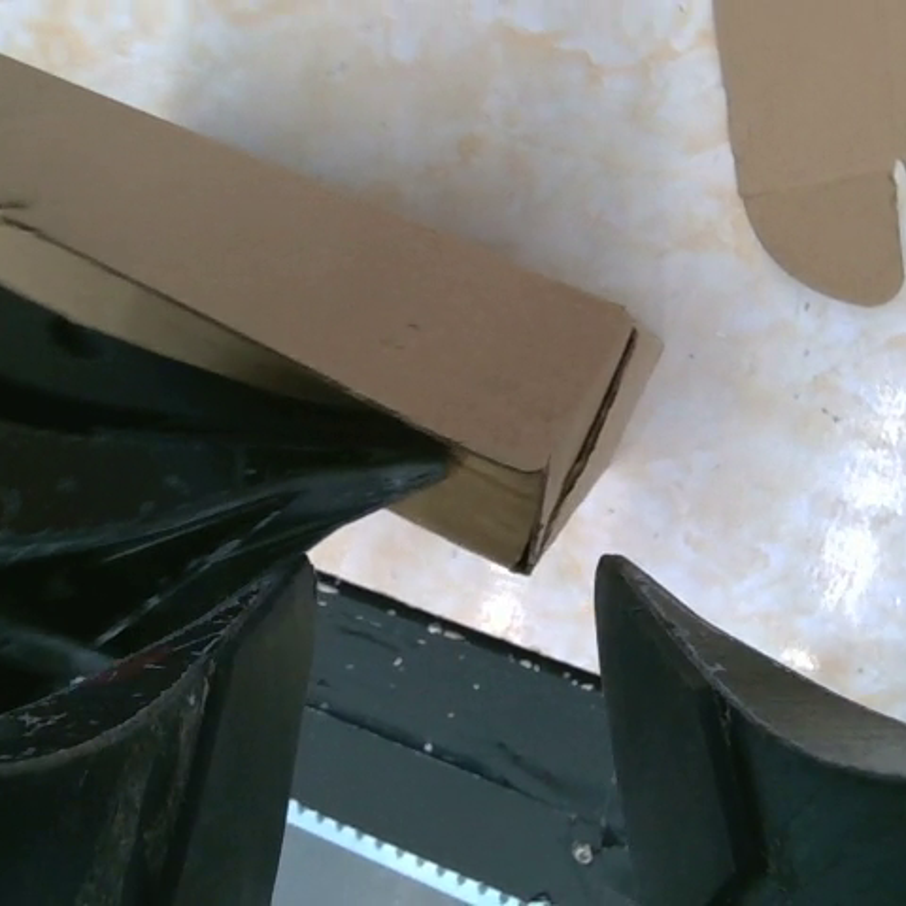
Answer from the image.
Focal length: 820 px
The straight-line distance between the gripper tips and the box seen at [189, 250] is 0.080 m.
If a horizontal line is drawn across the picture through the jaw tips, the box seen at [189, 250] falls above it.
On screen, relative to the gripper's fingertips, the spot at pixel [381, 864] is lower.
